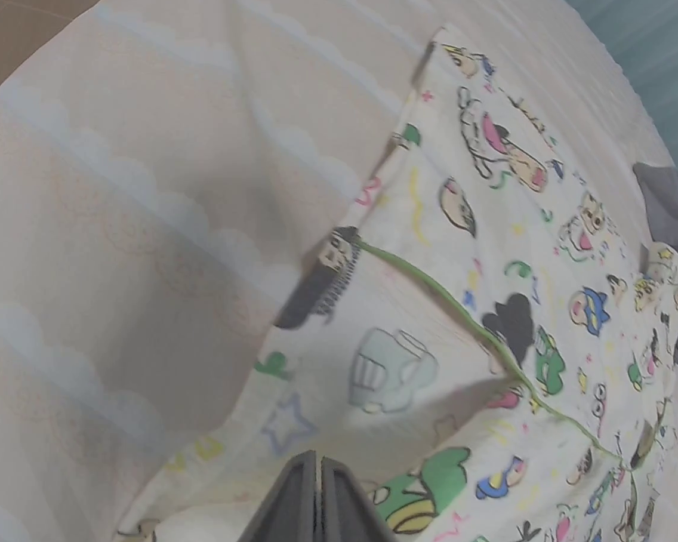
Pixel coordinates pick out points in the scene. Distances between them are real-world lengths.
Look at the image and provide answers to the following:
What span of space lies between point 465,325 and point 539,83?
33.4cm

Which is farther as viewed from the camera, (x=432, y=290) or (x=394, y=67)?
(x=394, y=67)

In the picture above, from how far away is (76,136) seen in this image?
0.354 feet

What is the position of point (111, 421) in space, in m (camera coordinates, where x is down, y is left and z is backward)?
(0.055, 0.085, -0.090)

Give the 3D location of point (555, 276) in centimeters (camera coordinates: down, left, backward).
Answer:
(0.1, -16.5, -21.1)

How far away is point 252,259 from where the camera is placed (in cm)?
12.7

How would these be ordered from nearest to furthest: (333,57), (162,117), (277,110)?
(162,117)
(277,110)
(333,57)

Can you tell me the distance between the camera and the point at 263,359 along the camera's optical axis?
0.359ft

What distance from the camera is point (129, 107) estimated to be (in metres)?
0.12

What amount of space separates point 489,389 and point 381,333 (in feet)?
0.26

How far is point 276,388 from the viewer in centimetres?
10.6

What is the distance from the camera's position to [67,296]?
0.09 metres

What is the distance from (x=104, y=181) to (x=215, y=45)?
0.329ft

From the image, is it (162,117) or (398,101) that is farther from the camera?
(398,101)

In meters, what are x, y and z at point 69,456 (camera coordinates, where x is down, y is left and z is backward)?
(0.068, 0.101, -0.079)

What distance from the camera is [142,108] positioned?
12.3 centimetres

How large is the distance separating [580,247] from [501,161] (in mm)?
116

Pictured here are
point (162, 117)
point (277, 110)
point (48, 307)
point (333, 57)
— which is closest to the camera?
point (48, 307)

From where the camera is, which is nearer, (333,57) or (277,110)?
(277,110)

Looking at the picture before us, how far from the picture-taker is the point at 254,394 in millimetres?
105

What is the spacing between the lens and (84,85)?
114mm

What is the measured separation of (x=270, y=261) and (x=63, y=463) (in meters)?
0.12
